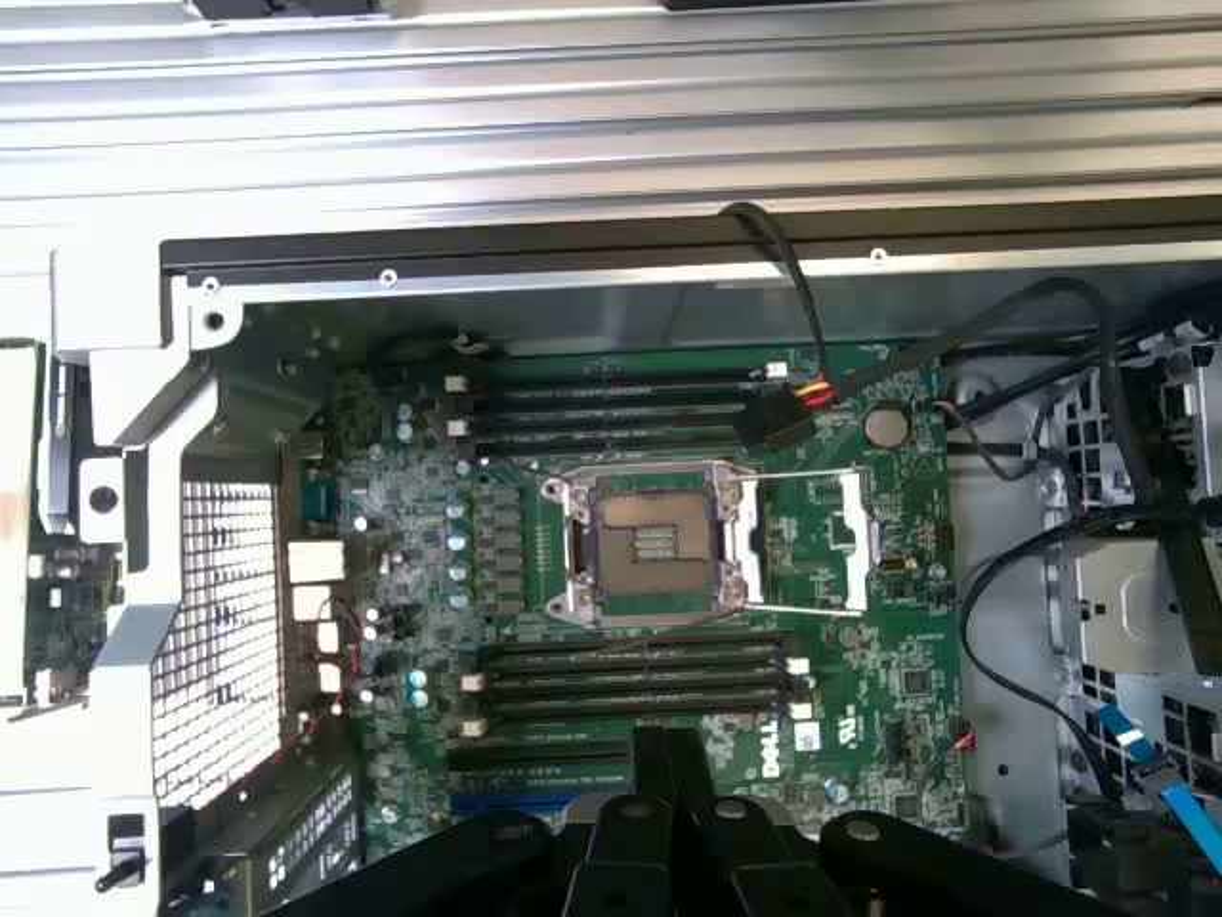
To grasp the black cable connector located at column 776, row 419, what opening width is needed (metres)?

around 0.022 m

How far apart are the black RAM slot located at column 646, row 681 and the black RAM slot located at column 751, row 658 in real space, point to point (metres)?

around 0.051 m

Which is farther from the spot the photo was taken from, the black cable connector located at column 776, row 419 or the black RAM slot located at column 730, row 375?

the black RAM slot

